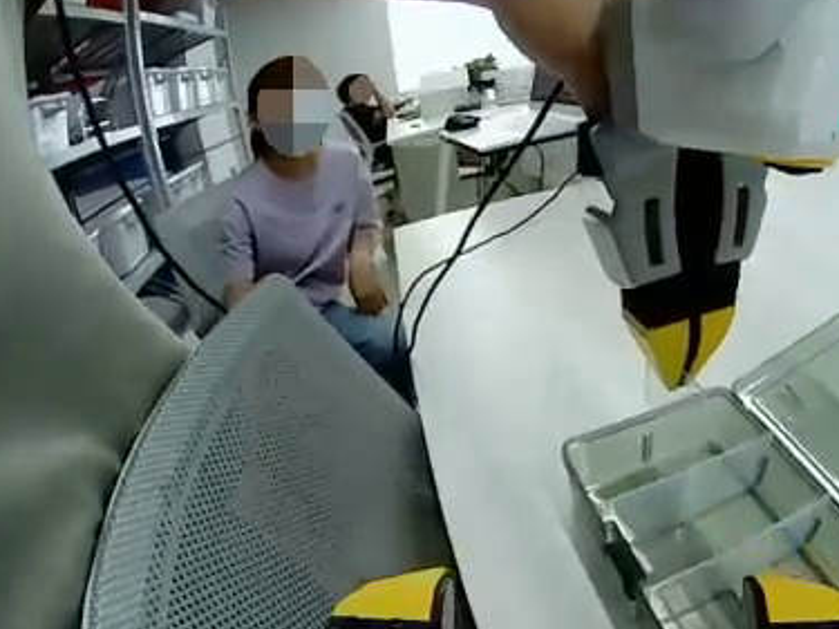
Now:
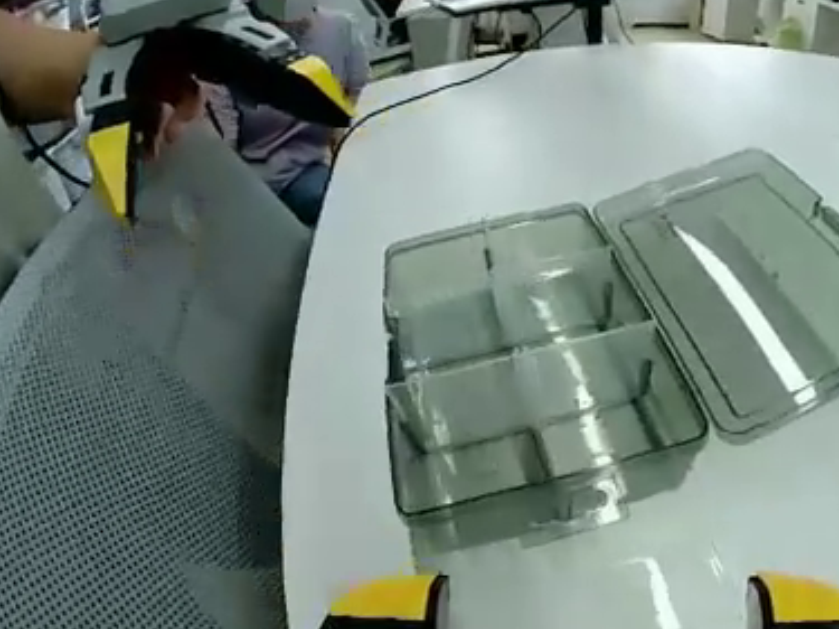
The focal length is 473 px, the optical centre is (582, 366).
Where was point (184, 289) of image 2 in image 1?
[323, 488]
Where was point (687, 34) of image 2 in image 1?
hidden
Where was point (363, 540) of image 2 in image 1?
out of view
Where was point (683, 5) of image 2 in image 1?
hidden
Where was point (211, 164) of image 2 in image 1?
[314, 342]
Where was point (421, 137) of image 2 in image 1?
[491, 298]
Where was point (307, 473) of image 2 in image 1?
out of view
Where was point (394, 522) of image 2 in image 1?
out of view
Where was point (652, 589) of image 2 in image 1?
out of view
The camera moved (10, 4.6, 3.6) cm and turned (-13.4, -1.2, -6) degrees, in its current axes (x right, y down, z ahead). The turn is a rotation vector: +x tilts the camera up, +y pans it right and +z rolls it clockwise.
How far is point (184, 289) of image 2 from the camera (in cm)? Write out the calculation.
Match in image 1: (323, 488)
Lens distortion: too large to triangulate
Estimated depth ≈ 21.6 cm
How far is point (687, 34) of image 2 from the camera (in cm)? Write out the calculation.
Match in image 1: hidden, so can't triangulate
Estimated depth ≈ 373.0 cm
